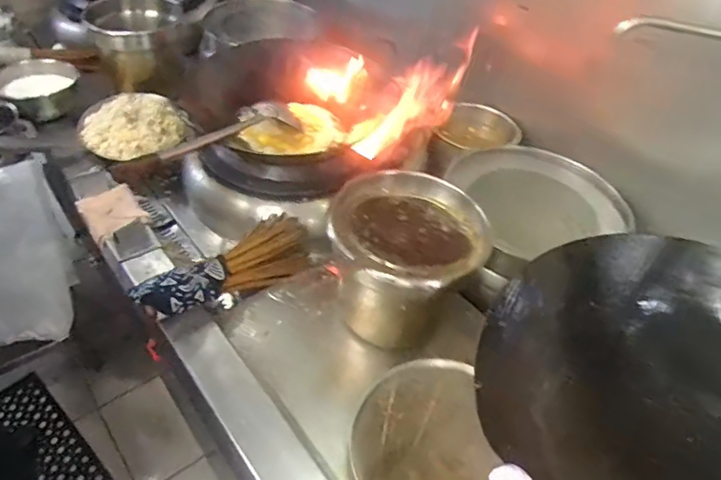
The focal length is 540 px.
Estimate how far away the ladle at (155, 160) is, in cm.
100.3
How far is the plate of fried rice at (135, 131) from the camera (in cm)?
117.6
